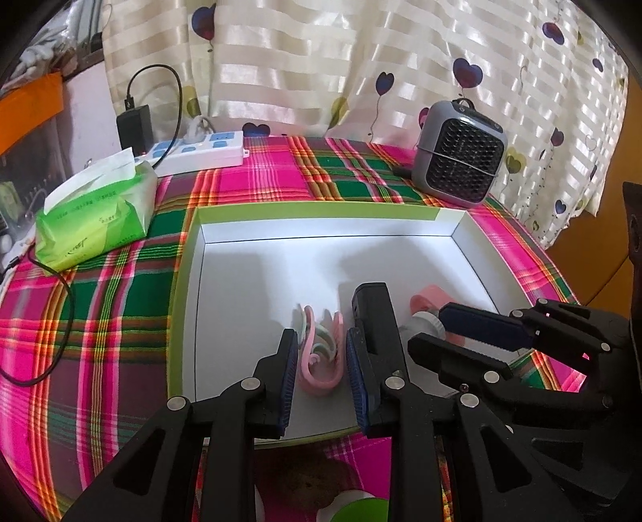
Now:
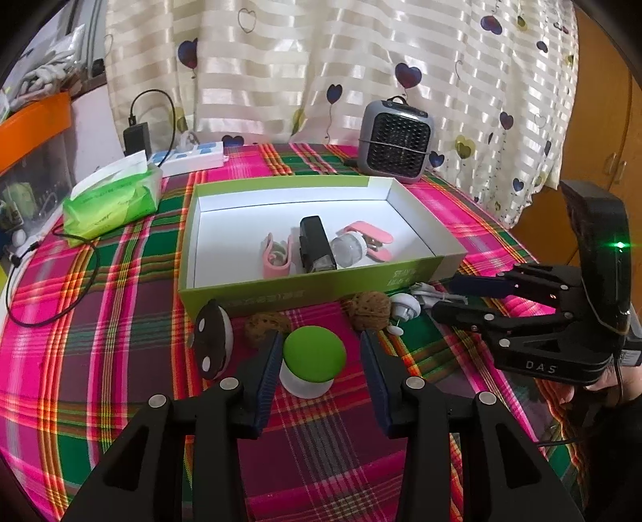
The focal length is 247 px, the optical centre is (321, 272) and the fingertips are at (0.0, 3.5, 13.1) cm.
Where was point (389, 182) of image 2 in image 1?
[460, 216]
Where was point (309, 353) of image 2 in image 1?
out of view
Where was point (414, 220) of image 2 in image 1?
[484, 269]
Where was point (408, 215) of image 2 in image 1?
[477, 262]
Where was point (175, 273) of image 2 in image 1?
[166, 354]
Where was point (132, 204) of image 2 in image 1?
[112, 227]
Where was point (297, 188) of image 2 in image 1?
[342, 218]
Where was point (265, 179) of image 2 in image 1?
[299, 202]
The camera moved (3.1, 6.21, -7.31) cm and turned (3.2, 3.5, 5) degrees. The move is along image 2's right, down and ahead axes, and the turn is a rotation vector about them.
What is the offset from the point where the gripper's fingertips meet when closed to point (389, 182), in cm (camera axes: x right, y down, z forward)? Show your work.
In image 1: (460, 216)
Lens distortion: too large to triangulate
Depth ~ 29.9 cm
Right of the camera ~ 9.0 cm
Down from the camera ~ -11.7 cm
Offset = (right, down, depth) - fingertips = (9.0, -11.7, 29.9) - (0.0, 3.5, 13.1) = (9.0, -15.2, 16.8) cm
Between the fingers? no
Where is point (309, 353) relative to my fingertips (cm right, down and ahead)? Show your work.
In image 1: out of view, so can't triangulate
Depth ~ 12.3 cm
Right of the camera ~ -0.6 cm
Down from the camera ~ 4.2 cm
Offset = (right, down, depth) - fingertips = (-0.6, 4.2, 12.3) - (0.0, 3.5, 13.1) = (-0.6, 0.7, -0.8) cm
Between the fingers? yes
